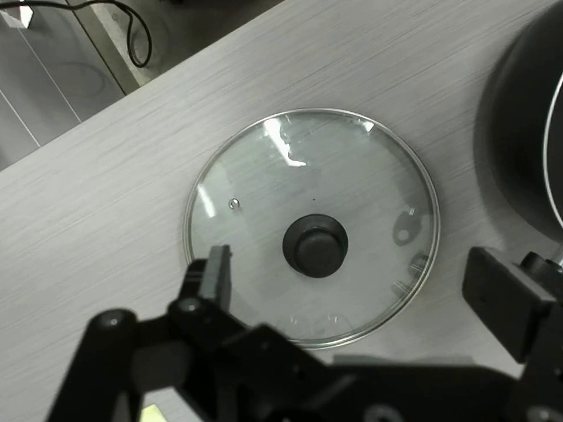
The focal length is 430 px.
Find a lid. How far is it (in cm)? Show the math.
Pixel: (315, 195)
Opposite edges: (241, 131), (389, 317)
Size in pixels = √((389 − 241)² + (317 − 131)²) = 238 px
Real size ≈ 24.6 cm
Distance from the camera = focal length × real size / size in pixels = 430 × 24.6 / 238 = 44.4 cm
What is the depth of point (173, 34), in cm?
123.9
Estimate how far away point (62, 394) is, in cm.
8.5
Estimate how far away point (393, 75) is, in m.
0.387
